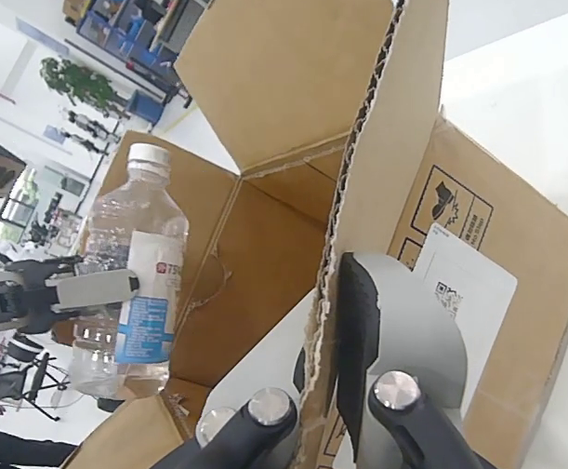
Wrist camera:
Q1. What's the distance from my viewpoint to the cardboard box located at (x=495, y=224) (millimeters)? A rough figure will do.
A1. 210 mm.

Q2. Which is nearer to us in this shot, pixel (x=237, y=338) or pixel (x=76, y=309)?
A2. Pixel (x=76, y=309).

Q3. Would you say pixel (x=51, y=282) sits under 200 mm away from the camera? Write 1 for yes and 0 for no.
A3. 0

